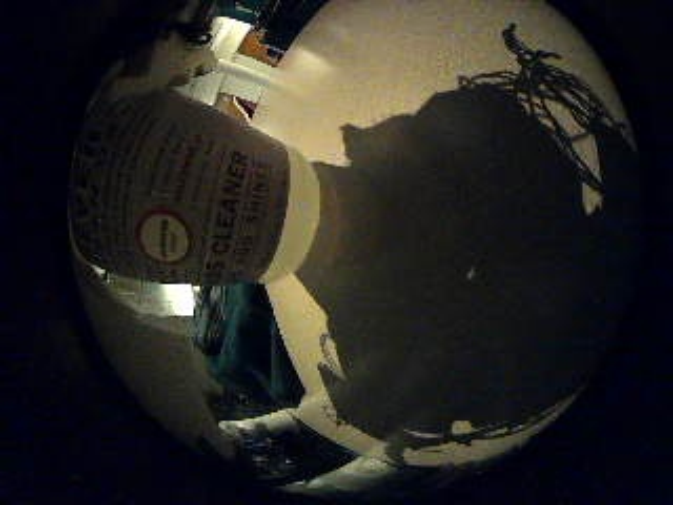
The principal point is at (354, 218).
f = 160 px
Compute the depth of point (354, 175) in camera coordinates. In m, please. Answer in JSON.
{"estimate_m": 0.077}
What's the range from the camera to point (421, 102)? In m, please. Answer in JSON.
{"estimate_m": 0.055}
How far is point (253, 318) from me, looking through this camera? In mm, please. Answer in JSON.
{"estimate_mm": 133}
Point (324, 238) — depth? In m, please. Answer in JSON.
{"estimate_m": 0.088}
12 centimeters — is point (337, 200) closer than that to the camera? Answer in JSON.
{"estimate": true}
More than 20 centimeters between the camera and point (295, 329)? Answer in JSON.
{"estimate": false}
